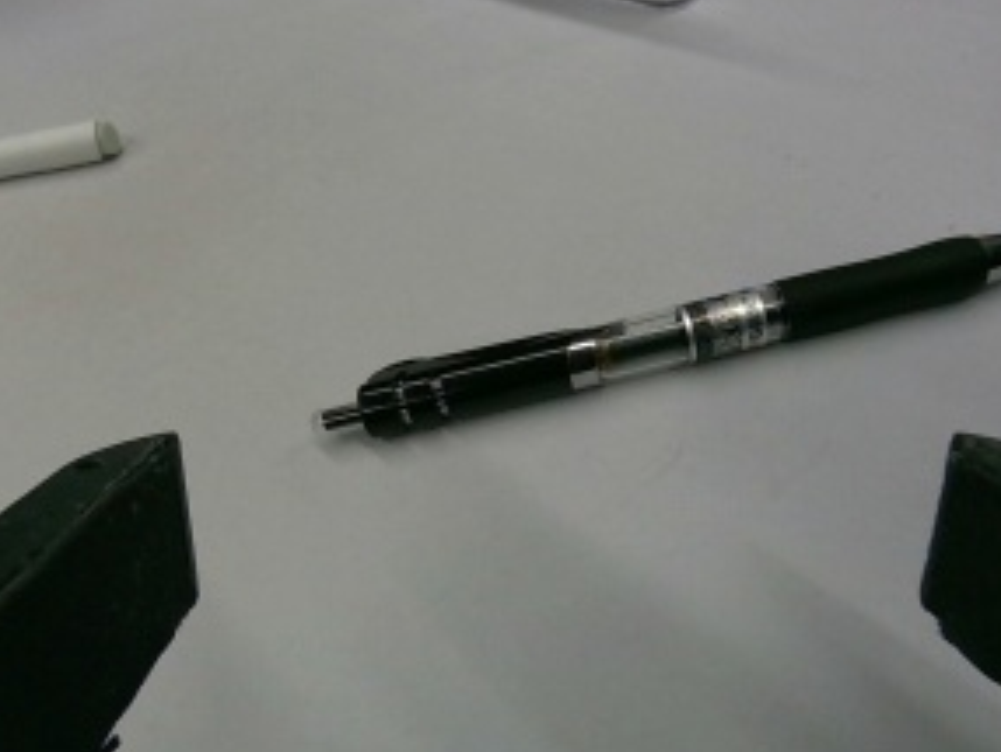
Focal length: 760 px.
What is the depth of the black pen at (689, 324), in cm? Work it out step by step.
True span ~ 1.2 cm
Edges: (685, 304), (698, 362)
Span in the image = sqrt((698 - 685)**2 + (362 - 304)**2) = 59 px
Depth = focal length * true span / span in the image = 760 * 1.2 / 59 = 15.5 cm
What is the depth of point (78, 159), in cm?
25.0
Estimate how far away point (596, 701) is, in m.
0.120
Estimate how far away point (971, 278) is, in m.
0.145
